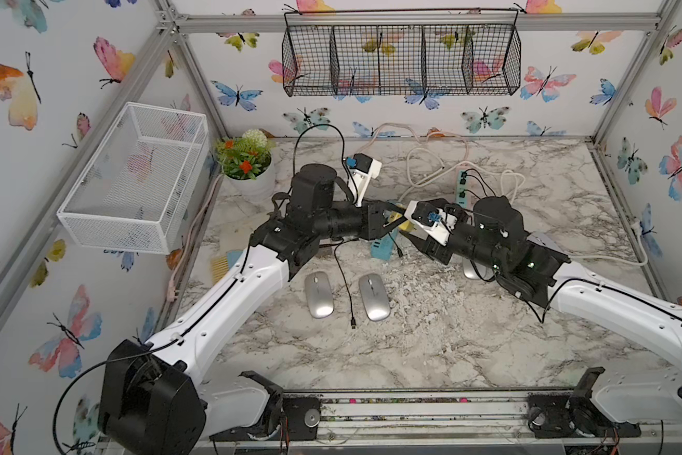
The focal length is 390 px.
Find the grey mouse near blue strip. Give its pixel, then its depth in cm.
(375, 299), 88.9 cm
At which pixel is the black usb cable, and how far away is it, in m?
(354, 324), 0.870 m
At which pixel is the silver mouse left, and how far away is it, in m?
(318, 286), 0.909 m
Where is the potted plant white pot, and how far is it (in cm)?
(239, 187), 102.5 cm
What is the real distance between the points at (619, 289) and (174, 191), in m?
0.685
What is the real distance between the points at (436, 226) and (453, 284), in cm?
36.5
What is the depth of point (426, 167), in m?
1.168
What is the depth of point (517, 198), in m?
1.094
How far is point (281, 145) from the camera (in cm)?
122.7
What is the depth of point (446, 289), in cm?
92.5
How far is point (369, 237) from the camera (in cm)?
65.1
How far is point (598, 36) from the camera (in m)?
1.010
